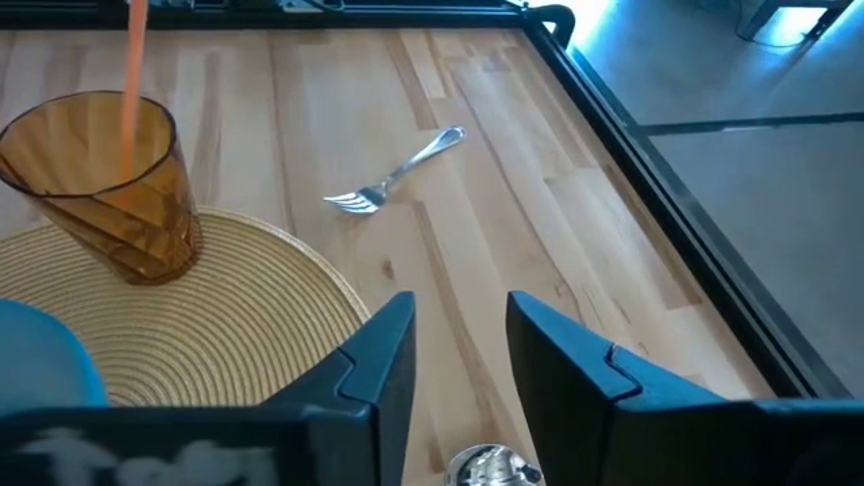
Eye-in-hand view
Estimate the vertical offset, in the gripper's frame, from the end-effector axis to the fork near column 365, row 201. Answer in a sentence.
For the arm to point straight at the fork near column 365, row 201, its up/down shift in the tool frame is 5.1 cm down.

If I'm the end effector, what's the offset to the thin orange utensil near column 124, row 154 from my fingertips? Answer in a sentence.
For the jaws to reach the thin orange utensil near column 124, row 154, they need to travel 20.3 cm left, 0.9 cm up and 18.3 cm forward.

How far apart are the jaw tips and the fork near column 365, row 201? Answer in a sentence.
Measured at the fingertips, my distance to the fork near column 365, row 201 is 30.0 cm.

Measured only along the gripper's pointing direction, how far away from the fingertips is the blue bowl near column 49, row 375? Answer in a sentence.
Along where the gripper points, the separation between its tips and the blue bowl near column 49, row 375 is 8.7 cm.

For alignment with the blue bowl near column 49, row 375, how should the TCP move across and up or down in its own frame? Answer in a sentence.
The in-plane displacement from the gripper axis to the blue bowl near column 49, row 375 amounts to 20.3 cm left and 8.7 cm down.

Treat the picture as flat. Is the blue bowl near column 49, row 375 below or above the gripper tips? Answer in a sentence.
In the picture, the blue bowl near column 49, row 375 is below the gripper tips.

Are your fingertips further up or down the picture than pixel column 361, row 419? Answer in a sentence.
In the picture, the fingertips appear further up.

